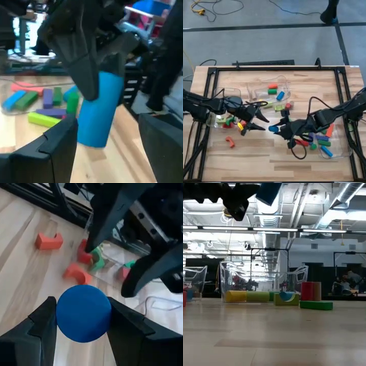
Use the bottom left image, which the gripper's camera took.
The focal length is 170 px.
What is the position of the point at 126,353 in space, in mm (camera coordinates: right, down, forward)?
(15, 35, 76)

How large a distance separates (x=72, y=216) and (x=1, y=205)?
204 mm

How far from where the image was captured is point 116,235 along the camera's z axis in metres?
0.54

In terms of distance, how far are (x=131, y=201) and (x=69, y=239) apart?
13.57 inches

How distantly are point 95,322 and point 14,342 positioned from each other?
5.8 cm

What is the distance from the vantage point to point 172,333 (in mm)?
68

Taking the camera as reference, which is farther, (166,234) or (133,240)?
(133,240)

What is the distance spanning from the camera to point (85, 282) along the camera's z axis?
377mm

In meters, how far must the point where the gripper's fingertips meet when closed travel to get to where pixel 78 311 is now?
0.02

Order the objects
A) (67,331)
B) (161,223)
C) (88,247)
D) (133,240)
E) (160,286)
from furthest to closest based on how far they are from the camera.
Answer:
(160,286), (133,240), (161,223), (88,247), (67,331)

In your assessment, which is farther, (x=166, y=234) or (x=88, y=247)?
(x=166, y=234)

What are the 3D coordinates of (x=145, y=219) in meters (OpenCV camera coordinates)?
(0.052, -0.054, 0.172)

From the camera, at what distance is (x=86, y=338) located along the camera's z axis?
87 mm

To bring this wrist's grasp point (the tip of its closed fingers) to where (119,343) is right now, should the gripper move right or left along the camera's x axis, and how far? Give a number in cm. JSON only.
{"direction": "right", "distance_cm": 2.0}

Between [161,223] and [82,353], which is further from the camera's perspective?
[82,353]

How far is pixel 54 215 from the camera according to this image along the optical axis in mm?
497

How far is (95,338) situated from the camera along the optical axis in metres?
0.09

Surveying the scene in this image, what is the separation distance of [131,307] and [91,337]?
381mm

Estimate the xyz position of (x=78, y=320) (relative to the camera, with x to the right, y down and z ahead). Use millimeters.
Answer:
(-7, 24, 87)

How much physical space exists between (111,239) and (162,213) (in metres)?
0.38

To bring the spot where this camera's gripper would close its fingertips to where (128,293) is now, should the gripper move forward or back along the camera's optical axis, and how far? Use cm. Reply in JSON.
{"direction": "forward", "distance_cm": 2.6}

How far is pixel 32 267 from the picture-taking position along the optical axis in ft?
1.17

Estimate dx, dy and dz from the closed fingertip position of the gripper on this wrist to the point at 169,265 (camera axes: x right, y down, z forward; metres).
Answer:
(0.073, -0.027, 0.045)

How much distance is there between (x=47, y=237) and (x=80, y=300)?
1.245ft

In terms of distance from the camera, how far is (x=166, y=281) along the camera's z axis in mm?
208

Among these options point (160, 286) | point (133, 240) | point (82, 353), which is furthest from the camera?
point (160, 286)

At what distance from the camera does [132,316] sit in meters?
0.08
